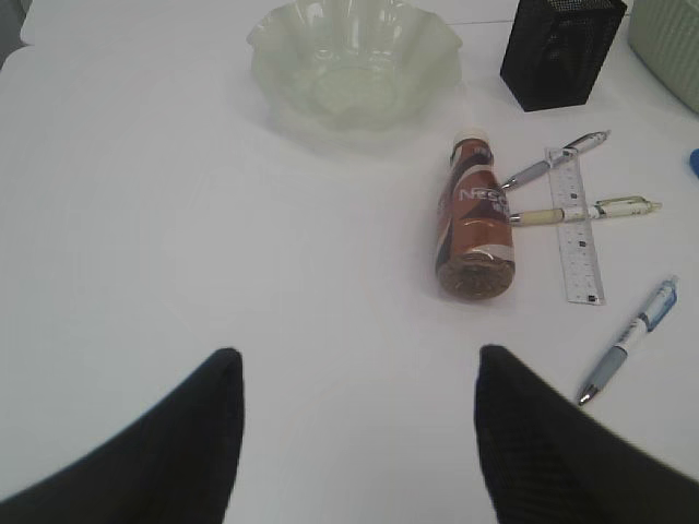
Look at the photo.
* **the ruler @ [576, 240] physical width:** 28 mm.
